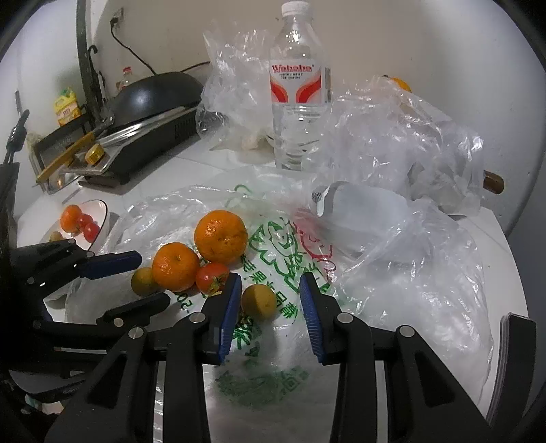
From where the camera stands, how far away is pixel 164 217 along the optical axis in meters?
0.189

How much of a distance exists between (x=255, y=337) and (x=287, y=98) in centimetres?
20.9

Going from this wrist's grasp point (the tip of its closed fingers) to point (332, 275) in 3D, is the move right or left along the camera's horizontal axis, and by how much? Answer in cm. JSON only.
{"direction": "right", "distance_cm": 4.3}

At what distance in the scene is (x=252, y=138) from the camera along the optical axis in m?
0.343

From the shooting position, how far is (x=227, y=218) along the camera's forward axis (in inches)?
6.45

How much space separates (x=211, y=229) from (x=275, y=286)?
67 millimetres

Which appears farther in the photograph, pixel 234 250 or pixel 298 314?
pixel 234 250

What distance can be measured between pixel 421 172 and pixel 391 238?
0.170 feet

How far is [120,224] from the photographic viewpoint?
15.5 centimetres

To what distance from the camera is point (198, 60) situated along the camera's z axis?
0.486m

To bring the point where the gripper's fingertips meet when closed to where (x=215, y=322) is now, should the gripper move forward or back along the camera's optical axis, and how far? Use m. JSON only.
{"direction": "back", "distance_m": 0.052}

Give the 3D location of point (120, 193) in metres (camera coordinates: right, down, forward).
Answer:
(-0.269, -0.054, 0.307)

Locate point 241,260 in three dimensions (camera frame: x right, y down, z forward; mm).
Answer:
(-25, 33, 181)

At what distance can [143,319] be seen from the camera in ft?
0.374

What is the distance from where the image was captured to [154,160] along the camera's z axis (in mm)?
396

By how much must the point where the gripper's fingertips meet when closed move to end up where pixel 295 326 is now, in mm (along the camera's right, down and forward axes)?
(16, 36, 4)

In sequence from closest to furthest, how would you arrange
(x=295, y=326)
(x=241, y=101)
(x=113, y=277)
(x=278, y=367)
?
(x=278, y=367) → (x=295, y=326) → (x=113, y=277) → (x=241, y=101)

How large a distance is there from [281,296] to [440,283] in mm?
121

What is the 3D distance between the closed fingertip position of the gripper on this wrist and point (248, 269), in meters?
0.048

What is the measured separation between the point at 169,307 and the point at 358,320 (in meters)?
0.144

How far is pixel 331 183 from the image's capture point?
0.135m

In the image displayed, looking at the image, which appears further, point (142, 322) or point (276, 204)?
point (276, 204)

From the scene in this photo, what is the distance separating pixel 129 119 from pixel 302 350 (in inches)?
20.32

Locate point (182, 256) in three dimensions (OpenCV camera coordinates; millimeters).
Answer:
(-67, 25, 151)

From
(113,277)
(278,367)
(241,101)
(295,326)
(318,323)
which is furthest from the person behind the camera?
(241,101)

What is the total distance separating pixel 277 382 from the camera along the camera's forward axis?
99 millimetres
